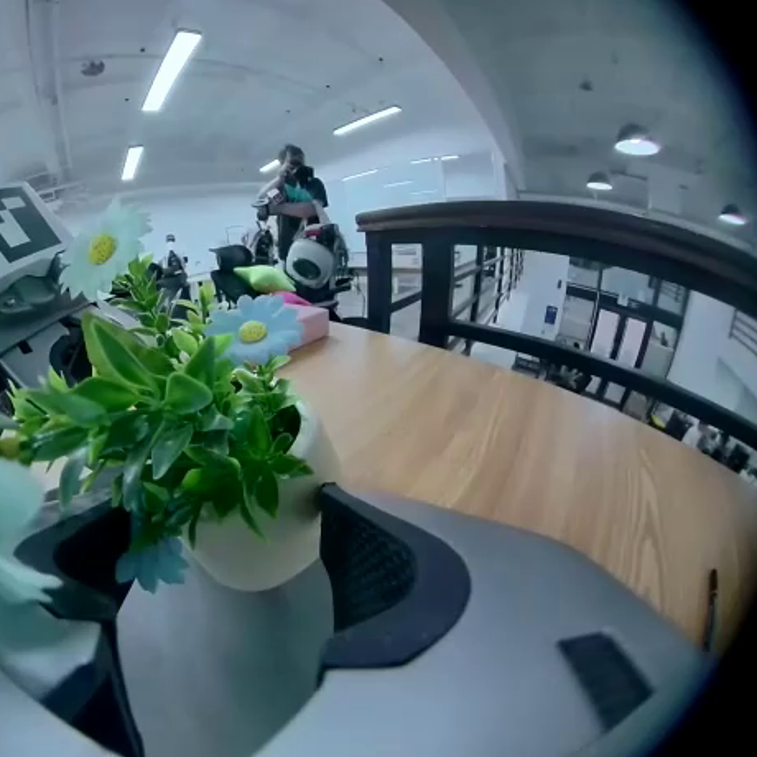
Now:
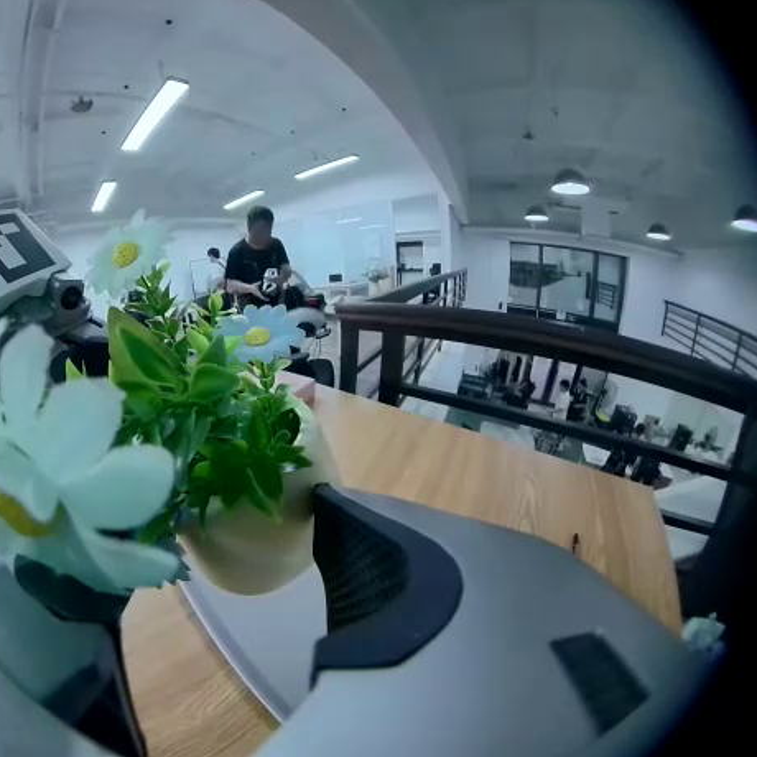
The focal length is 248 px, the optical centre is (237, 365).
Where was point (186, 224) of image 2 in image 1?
[222, 190]
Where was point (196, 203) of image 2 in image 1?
[231, 166]
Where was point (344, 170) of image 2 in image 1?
[387, 124]
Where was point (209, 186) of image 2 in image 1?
[245, 148]
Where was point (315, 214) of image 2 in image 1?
[359, 175]
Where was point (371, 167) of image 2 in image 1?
[416, 120]
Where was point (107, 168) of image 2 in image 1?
[135, 135]
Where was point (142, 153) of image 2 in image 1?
[166, 115]
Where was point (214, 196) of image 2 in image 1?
[250, 158]
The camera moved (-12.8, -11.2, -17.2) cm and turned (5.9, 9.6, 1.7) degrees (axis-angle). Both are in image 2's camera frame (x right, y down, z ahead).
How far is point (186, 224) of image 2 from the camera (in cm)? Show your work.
Match in image 1: (222, 190)
Lens distortion: too large to triangulate
Depth by eye ~ 552.6 cm
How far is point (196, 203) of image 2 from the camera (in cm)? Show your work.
Match in image 1: (231, 166)
Lens distortion: too large to triangulate
Depth by eye ~ 550.1 cm
